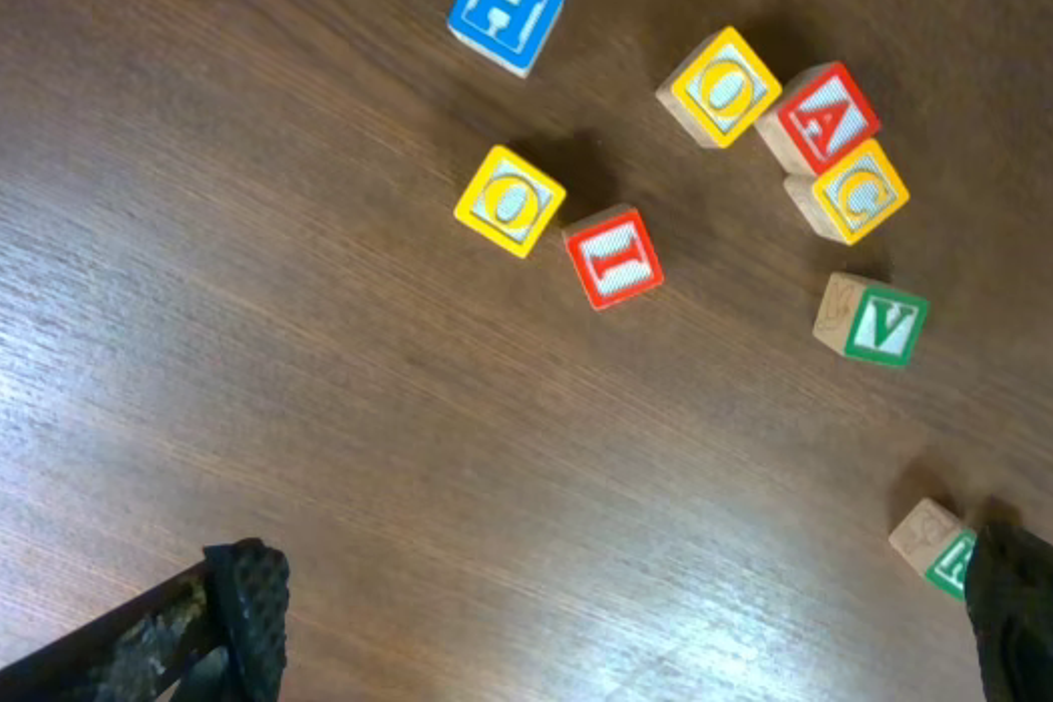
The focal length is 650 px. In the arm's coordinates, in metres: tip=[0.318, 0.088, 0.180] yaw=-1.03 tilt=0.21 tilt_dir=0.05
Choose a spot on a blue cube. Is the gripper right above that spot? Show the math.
Blue cube: at (506, 11)
Going straight down, the gripper lands at: (560, 302)
Gap right in the picture ≈ -0.018 m
Gap up in the picture ≈ 0.106 m
Picture right, in the arm's axes = (cos(yaw), sin(yaw)) = (cos(-1.03), sin(-1.03)) = (0.515, -0.857)
Picture up, in the arm's axes = (-sin(yaw), cos(yaw)) = (0.857, 0.515)
Move = gap right * picture right + gap up * picture up = -0.018 * (0.515, -0.857) + 0.106 * (0.857, 0.515) = (0.082, 0.070) m
Goal = tip + move = (0.318, 0.088) + (0.082, 0.070) = (0.400, 0.158) m
Distance to move = sqrt(0.082^2 + 0.070^2) = 0.108 m
Lined up (within 0.02 m)? 0.108 >= 0.02, so no
